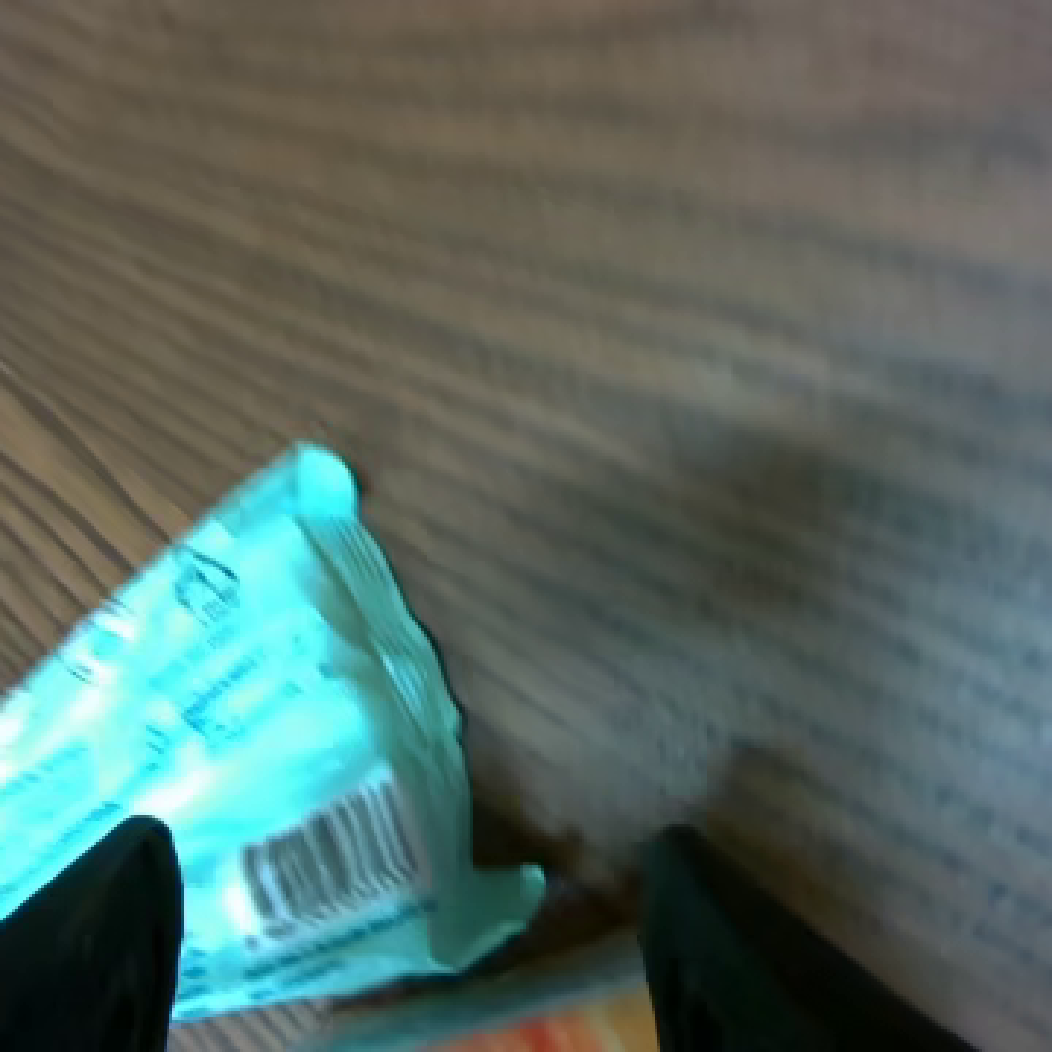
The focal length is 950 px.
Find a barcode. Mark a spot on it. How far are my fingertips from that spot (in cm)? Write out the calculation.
Where the fingertips would meet: pixel (416, 870), depth ≈ 9.5 cm
Barcode: pixel (331, 863), depth ≈ 13.0 cm
Ahead = object depth - fingertip depth = 13.0 - 9.5 = 3.5 cm
Right of the fingertips ≈ -1.2 cm
Down from the fingertips ≈ 1.2 cm
Straight-line distance = sqrt(ahead^2 + right^2 + down^2) = sqrt(3.5^2 + (-1.2)^2 + 1.2^2) = 3.9 cm
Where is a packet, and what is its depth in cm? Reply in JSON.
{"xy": [235, 711], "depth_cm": 13.6}
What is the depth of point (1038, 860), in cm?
12.0
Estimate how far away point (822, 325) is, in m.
0.138
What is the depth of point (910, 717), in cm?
12.7
